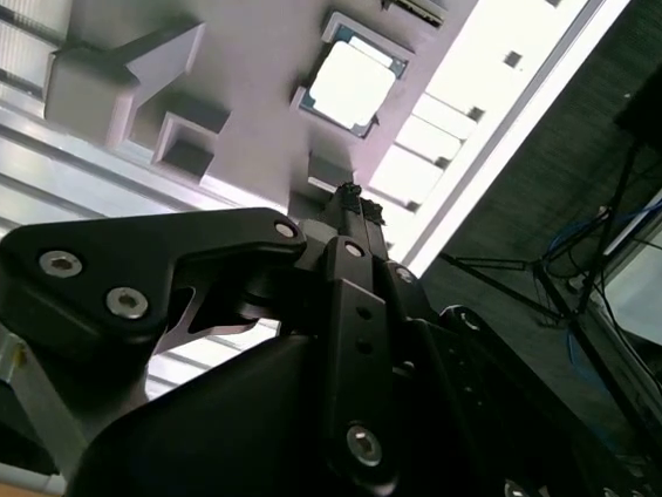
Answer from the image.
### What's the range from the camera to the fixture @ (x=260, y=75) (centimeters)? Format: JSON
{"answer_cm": 30}

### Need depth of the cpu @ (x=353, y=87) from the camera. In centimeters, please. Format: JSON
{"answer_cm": 29}

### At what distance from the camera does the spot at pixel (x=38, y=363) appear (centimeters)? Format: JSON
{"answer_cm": 7}

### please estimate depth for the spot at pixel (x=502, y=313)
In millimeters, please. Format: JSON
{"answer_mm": 1484}

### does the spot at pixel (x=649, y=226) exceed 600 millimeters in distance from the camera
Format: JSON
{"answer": true}

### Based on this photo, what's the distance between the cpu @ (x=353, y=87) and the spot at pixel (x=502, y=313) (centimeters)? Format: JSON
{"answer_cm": 134}

